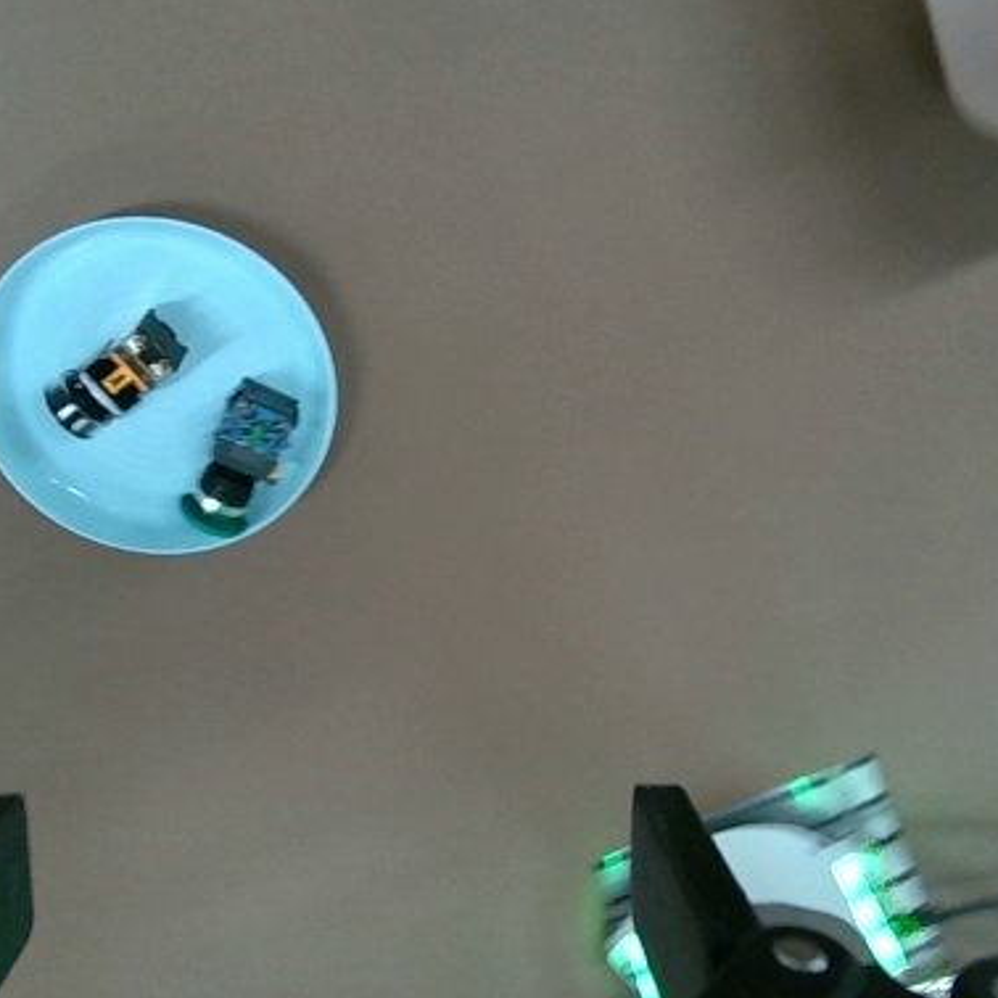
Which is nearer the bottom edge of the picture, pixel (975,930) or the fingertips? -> pixel (975,930)
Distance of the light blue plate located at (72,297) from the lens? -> 51.4 cm
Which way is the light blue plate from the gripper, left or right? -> left
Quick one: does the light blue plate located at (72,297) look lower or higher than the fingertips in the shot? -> higher
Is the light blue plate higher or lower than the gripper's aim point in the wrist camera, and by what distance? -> up by 9.3 cm
